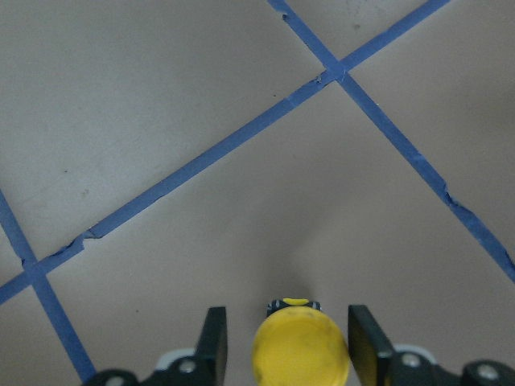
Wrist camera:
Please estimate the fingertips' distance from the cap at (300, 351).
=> Approximately 2.2 centimetres.
